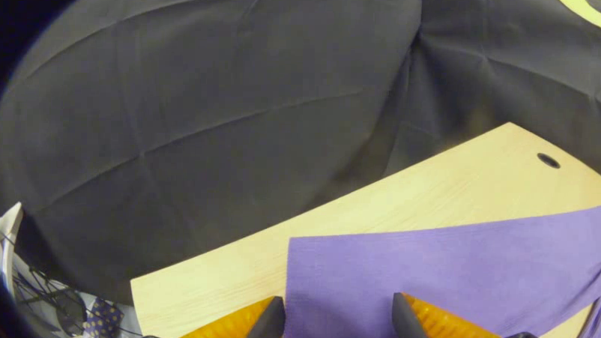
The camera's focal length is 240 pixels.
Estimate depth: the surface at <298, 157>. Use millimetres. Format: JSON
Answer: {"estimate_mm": 686}
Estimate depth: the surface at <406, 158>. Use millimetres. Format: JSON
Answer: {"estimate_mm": 942}
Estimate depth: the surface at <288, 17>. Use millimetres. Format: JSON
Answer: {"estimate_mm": 475}
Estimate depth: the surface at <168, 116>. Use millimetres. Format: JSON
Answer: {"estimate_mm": 471}
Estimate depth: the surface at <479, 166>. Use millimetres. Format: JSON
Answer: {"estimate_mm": 288}
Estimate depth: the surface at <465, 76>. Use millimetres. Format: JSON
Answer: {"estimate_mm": 581}
